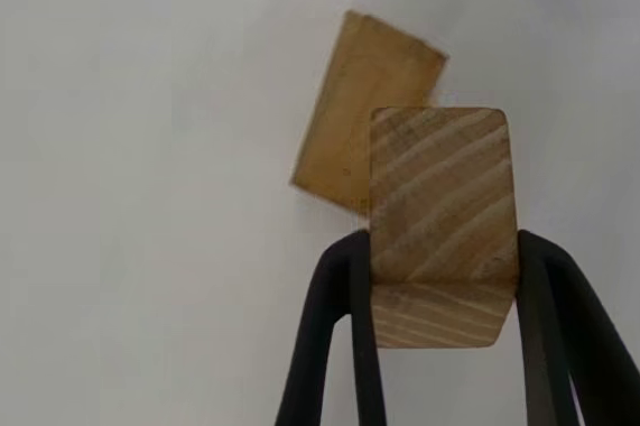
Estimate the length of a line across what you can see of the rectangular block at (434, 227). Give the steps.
Real span ≈ 2.5 cm
Edge pixels: (368, 229), (517, 225)
Span in pixels = sqrt((517 - 368)^2 + (229 - 225)^2) = 149 px
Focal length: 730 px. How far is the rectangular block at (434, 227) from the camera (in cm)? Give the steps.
Distance from the camera = focal length * real span / span in pixels = 730 * 2.5 / 149 = 12.2 cm
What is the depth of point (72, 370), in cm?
30.0
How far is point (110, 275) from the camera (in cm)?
28.8
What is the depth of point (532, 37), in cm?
26.8
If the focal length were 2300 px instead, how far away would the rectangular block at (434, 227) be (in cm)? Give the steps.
Distance from the camera = focal length * real span / span in pixels = 2300 * 2.5 / 149 = 38.6 cm
